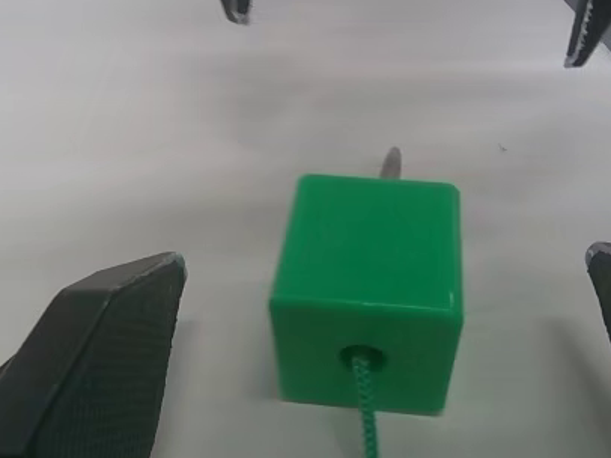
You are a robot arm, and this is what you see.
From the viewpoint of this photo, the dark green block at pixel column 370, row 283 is 0.087 m away.
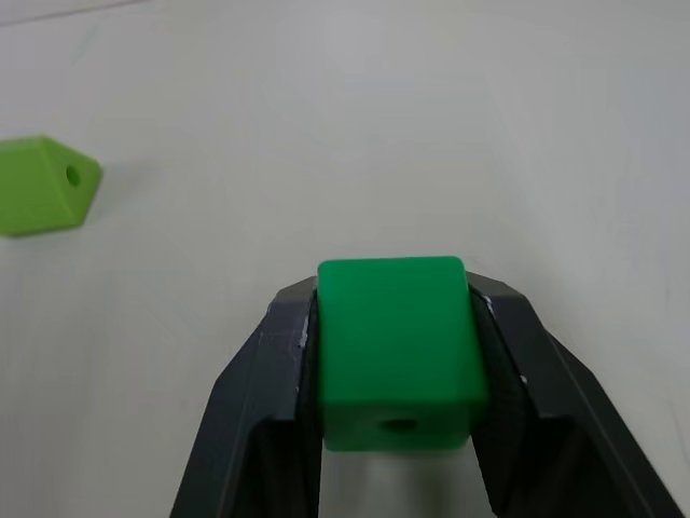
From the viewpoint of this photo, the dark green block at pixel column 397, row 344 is 0.072 m away.
